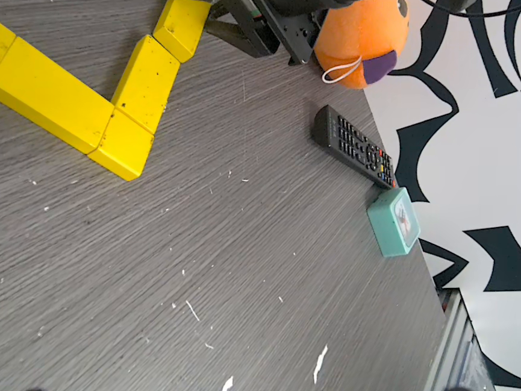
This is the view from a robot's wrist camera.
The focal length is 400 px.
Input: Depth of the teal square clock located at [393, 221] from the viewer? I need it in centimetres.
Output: 46.2 cm
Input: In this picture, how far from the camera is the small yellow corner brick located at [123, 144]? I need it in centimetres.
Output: 24.3 cm
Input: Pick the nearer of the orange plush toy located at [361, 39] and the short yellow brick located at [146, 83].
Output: The short yellow brick
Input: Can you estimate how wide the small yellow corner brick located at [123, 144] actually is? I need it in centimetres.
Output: 2.9 cm
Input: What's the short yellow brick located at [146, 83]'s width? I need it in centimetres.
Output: 3.3 cm
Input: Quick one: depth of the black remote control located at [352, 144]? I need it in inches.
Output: 17.5 in
